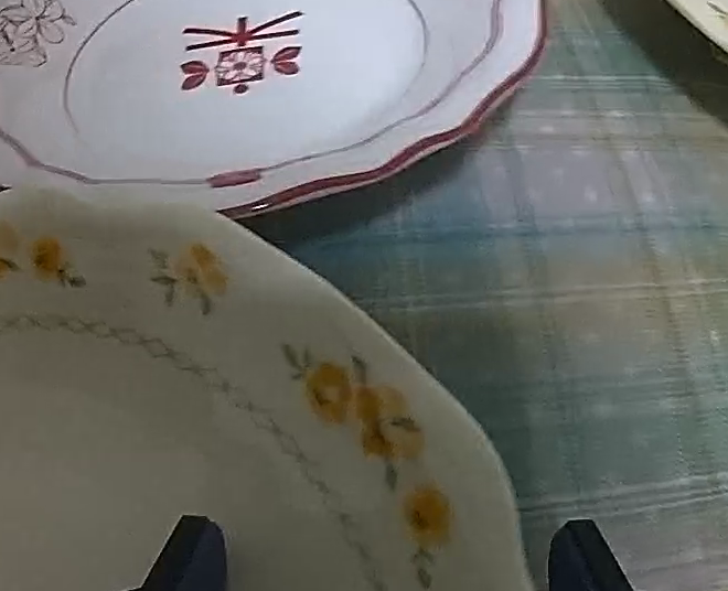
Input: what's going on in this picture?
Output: a gripper is over a table with a greenish plaid cloth, where a cream dish with yellow flowers sits in front of a white plate with a red rim and red design.
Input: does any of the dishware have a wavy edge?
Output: yes, there's dishware here with a wavy edge.
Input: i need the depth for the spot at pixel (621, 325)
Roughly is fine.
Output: About 153 mm from the camera.
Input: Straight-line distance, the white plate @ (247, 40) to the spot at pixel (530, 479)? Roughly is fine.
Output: The distance is about 156 mm.
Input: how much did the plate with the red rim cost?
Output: can't tell from the photo
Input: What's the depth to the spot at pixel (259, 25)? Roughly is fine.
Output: Around 209 mm.
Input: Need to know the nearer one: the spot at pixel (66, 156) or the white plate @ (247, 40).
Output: That would be the spot at pixel (66, 156).
